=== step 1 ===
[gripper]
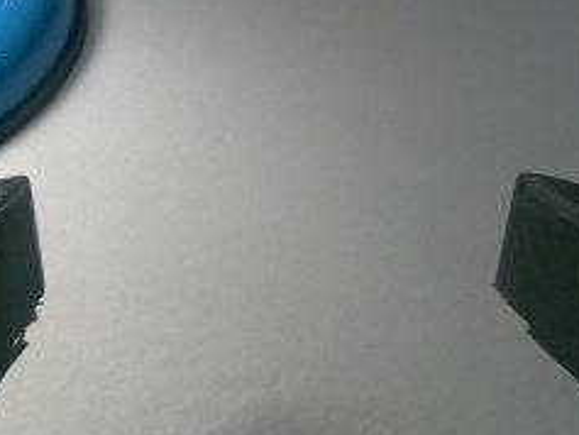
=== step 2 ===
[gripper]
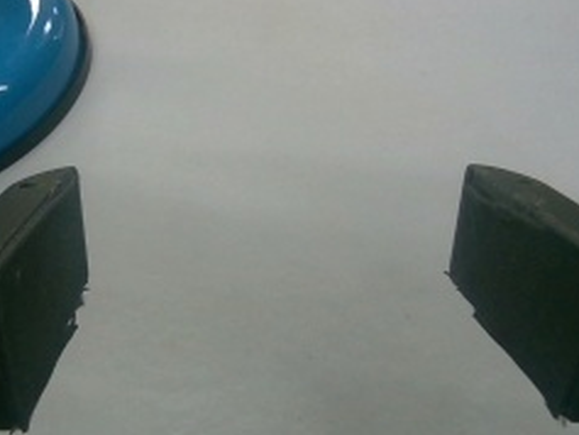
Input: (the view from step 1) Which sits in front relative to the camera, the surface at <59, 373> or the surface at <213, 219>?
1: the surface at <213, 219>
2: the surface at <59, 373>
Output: 2: the surface at <59, 373>
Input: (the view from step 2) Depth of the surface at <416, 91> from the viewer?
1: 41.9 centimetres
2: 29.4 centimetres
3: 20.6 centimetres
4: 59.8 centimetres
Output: 3: 20.6 centimetres
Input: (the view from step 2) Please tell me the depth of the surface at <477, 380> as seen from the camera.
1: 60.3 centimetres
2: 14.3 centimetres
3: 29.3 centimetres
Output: 2: 14.3 centimetres
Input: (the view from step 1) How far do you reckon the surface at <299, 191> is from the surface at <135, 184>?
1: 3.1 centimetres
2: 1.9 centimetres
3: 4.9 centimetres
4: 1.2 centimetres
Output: 3: 4.9 centimetres
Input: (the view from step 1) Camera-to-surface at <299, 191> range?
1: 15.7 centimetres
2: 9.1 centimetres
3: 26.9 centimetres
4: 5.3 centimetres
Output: 1: 15.7 centimetres
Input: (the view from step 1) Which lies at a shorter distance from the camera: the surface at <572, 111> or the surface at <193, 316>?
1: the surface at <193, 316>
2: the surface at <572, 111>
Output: 1: the surface at <193, 316>
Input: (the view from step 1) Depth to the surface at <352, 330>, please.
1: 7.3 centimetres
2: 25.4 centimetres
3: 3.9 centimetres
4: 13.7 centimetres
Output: 4: 13.7 centimetres
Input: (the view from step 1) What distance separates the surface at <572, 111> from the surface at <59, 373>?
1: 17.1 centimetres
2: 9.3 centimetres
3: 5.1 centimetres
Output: 1: 17.1 centimetres
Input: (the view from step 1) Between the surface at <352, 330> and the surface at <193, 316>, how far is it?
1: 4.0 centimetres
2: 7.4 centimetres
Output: 1: 4.0 centimetres
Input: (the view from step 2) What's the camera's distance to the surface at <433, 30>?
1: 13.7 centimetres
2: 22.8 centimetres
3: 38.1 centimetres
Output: 2: 22.8 centimetres
